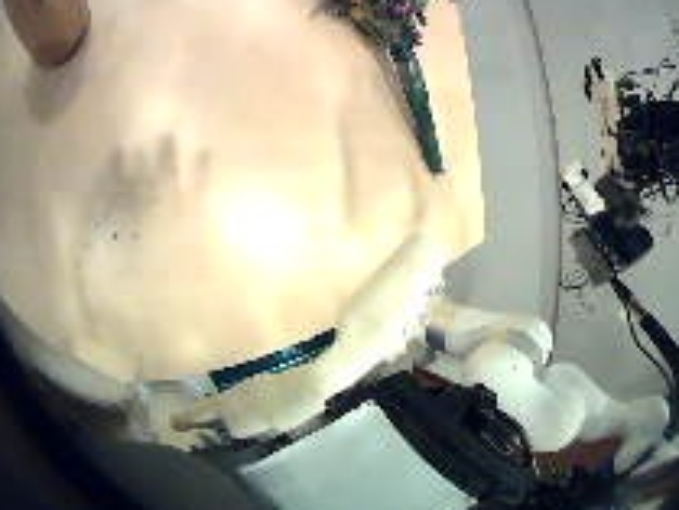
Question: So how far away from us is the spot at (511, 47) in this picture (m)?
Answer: 0.655 metres

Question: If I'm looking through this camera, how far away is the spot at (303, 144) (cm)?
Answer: 35.8 centimetres

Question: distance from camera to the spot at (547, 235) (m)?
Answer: 0.927 metres

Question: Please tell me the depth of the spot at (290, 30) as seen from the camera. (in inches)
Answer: 11.3 inches

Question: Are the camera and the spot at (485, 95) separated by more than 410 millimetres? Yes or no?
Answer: yes

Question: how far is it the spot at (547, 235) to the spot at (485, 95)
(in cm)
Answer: 77.5 centimetres

